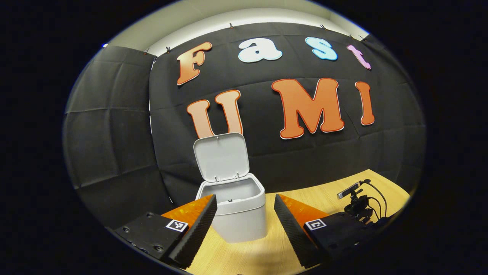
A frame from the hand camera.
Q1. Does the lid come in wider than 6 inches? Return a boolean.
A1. true

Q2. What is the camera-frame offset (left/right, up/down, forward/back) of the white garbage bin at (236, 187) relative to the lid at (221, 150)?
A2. 2.2 inches right, 7.6 inches down, 1.2 inches forward

